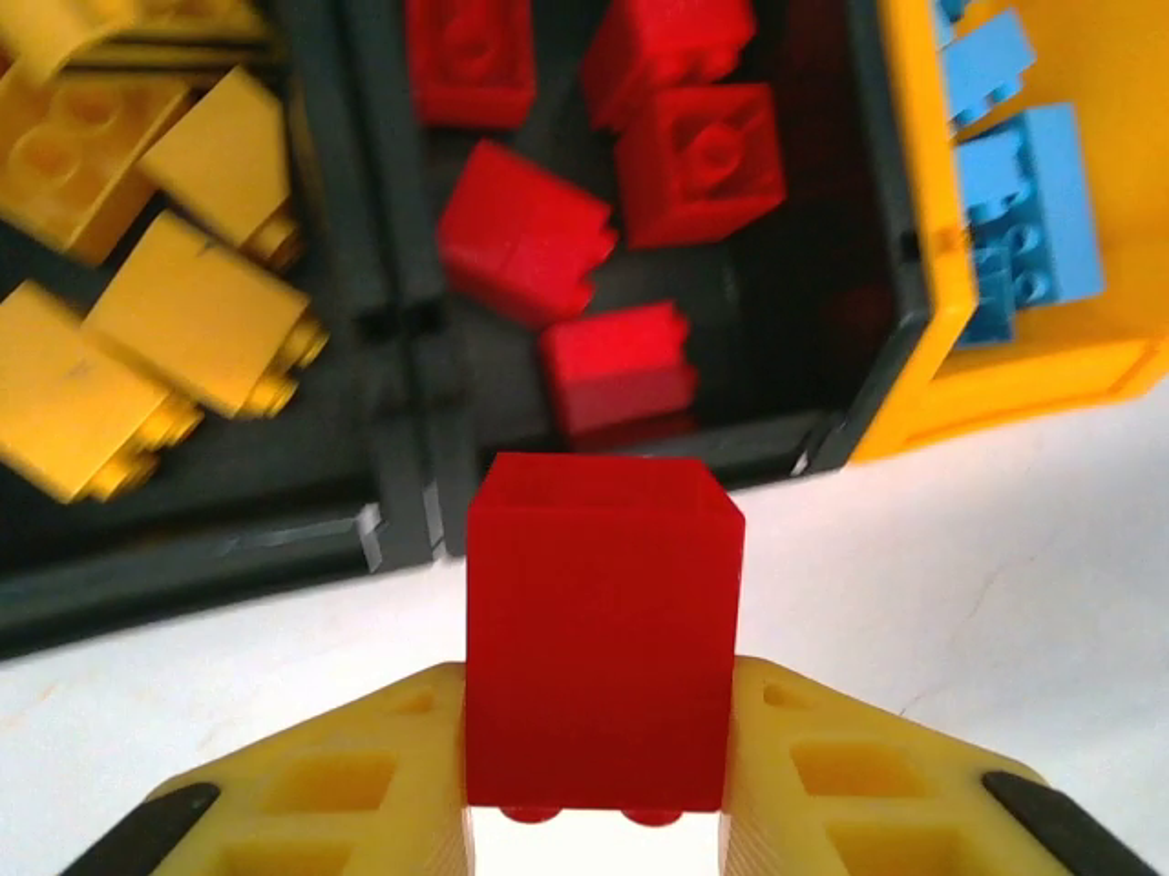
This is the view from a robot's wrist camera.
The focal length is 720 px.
### In this gripper camera view, is the red lego @ x=603, y=557 too wide to fit between fingers that open to 4 centimeters? (yes/no)
No.

### Going by the photo, to move the blue plastic studded brick @ x=1045, y=229 to where the red lego @ x=603, y=557 is, would you go right or left?
Left.

### Which direction, right or left, gets the yellow-orange bin @ x=1098, y=351 over to the red lego @ x=603, y=557?
Left.

### In this image, would the blue lego @ x=983, y=64 be right or left of the red lego @ x=603, y=557?
Right.

### To get the red lego @ x=603, y=557 to the blue plastic studded brick @ x=1045, y=229, which way does it have to go in the frame: down or up?
Up.

### Considering only the image's vertical axis, to reach the yellow-orange bin @ x=1098, y=351, which way does the red lego @ x=603, y=557 need to move?
Up.

### vertically in the picture, does the yellow-orange bin @ x=1098, y=351 go down or up to reach the blue lego @ x=983, y=64?
Up.

